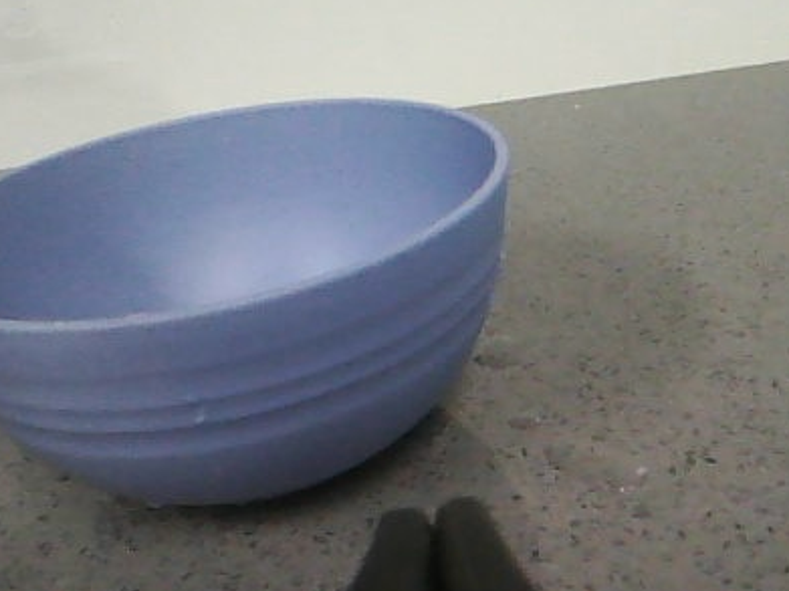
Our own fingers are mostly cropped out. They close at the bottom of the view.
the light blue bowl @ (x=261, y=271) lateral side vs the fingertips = Left.
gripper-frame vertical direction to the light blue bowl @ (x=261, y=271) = Down.
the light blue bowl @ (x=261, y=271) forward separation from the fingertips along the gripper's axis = 20.6 cm.
